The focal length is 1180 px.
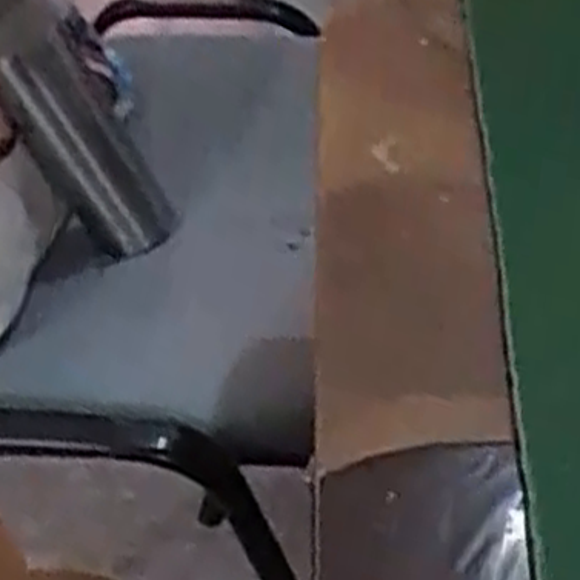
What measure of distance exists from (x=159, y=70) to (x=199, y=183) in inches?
5.34

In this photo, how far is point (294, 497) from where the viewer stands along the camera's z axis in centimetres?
78.1

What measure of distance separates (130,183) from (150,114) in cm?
20.1

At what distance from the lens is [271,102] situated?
1059 millimetres

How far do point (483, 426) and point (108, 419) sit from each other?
0.309 meters

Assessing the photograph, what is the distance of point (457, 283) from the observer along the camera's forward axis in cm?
54.9

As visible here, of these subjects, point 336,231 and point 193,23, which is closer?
point 336,231

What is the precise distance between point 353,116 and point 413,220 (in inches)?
3.27

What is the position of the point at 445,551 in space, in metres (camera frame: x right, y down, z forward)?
(0.059, 0.099, 0.440)

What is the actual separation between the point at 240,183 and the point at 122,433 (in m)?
0.347

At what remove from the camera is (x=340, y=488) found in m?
0.469

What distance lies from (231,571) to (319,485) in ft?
2.446

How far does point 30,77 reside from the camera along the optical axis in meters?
0.829

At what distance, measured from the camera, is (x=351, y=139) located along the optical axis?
0.631m

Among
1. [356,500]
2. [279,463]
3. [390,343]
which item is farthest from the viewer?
[279,463]

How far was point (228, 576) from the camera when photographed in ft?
3.902

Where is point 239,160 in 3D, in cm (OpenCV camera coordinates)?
(-4.4, -11.2, 103.3)

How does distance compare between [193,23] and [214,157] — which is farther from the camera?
[193,23]

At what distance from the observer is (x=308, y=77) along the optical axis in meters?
1.052

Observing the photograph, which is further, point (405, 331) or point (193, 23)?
point (193, 23)

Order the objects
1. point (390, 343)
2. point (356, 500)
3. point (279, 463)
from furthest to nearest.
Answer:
point (279, 463), point (390, 343), point (356, 500)

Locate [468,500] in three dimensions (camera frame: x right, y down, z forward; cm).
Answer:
(7.1, 8.4, 46.1)

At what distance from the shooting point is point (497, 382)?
503 millimetres
